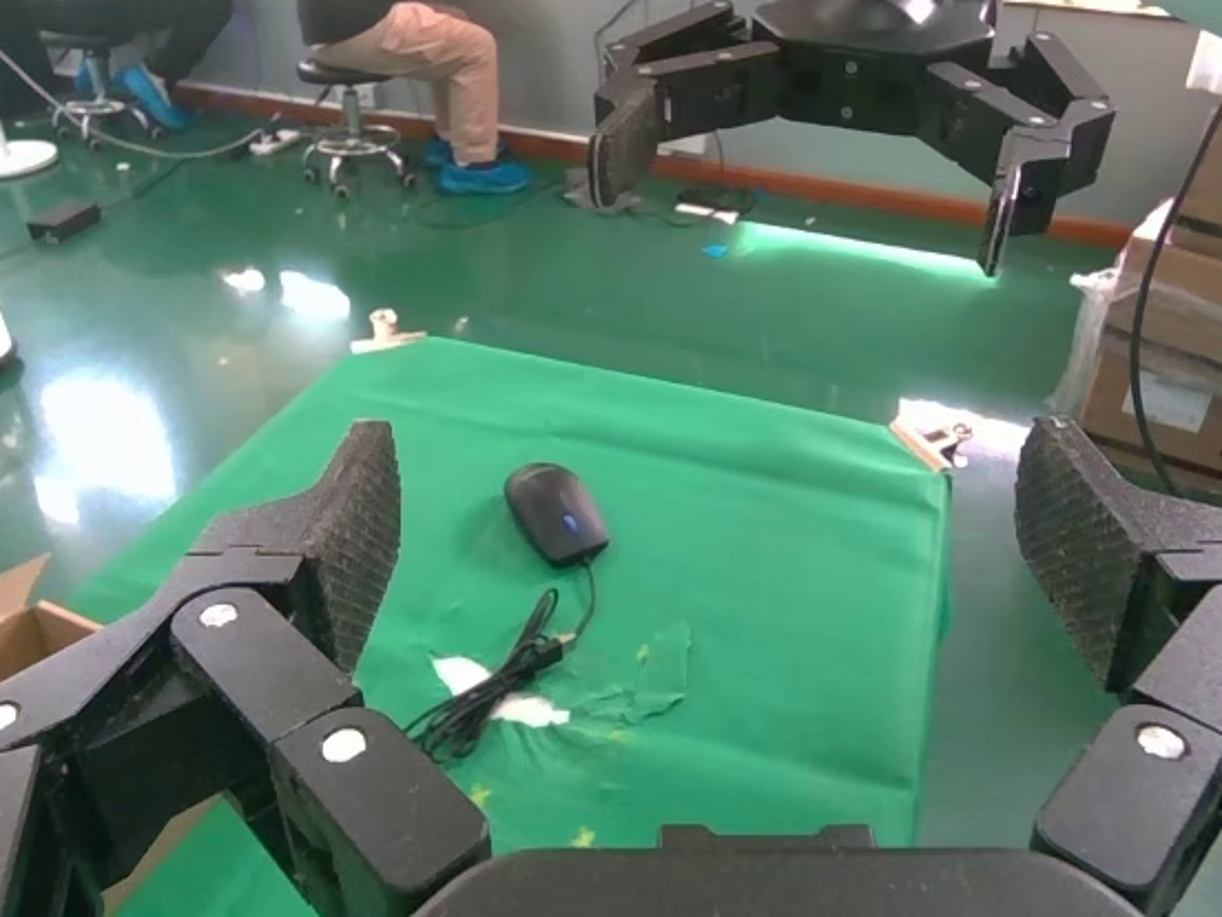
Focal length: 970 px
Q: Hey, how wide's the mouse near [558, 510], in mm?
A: approx. 56 mm
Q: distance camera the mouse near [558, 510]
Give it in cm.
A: approx. 71 cm
